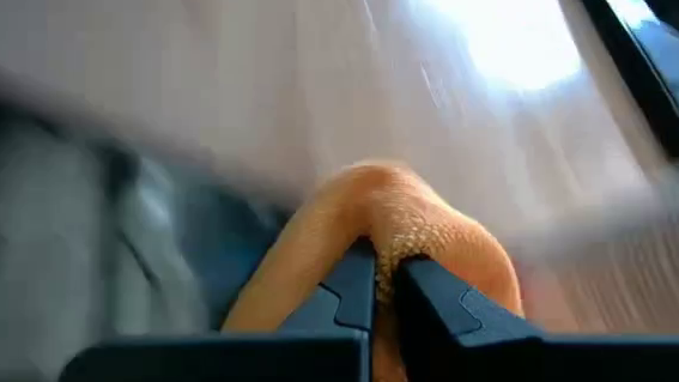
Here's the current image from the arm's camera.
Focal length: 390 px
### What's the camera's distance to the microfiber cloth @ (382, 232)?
Somewhere near 10.1 cm.

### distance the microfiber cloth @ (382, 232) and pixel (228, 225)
roughly 6.2 cm

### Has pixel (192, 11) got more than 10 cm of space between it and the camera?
Yes

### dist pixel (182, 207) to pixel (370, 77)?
Around 12.7 cm.

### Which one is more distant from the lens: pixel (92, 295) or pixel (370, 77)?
I think pixel (370, 77).

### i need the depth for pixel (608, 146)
About 28.8 cm from the camera.

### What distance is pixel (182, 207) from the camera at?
Pixel (182, 207) sits about 13.5 cm away.

